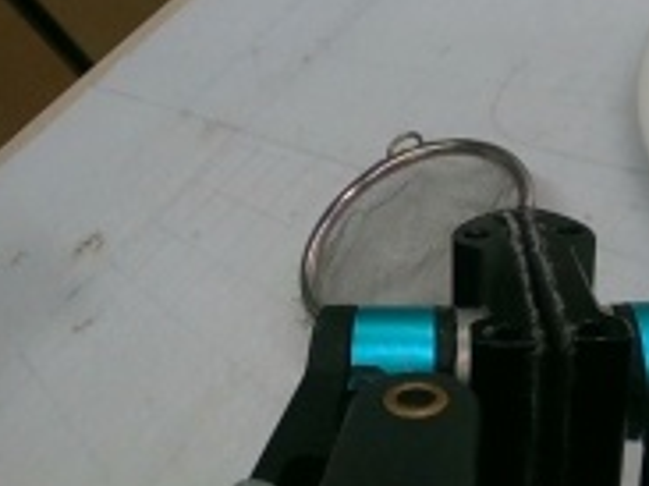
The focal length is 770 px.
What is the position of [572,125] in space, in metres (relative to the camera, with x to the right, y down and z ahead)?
(0.074, -0.035, 0.221)

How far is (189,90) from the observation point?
1.350 ft

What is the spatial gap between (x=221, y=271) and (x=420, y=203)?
81 millimetres

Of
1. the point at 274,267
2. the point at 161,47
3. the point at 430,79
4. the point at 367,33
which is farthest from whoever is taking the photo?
the point at 161,47

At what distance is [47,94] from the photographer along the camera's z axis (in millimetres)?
1819

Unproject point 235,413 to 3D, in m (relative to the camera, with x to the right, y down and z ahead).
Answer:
(-0.024, 0.047, 0.220)

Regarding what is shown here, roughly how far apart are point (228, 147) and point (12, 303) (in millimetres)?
114

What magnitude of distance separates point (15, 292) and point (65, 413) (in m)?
0.106

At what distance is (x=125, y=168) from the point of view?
38.4cm

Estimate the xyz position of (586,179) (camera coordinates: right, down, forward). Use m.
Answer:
(0.072, -0.017, 0.203)

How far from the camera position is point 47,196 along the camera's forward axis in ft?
1.360

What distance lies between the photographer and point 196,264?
11.31 inches

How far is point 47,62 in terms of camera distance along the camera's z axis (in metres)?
1.796

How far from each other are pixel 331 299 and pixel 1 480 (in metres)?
0.127

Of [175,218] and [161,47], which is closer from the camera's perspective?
[175,218]

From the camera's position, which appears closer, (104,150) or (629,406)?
(629,406)

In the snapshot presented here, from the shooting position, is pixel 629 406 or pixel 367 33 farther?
pixel 367 33

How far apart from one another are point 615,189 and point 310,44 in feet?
0.683

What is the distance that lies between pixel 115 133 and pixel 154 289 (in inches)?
6.26

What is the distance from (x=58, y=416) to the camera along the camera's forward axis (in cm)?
27.0

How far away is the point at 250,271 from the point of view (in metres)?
0.264

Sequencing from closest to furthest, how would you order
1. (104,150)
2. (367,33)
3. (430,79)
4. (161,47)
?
1. (430,79)
2. (367,33)
3. (104,150)
4. (161,47)

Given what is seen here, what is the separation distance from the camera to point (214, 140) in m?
0.351
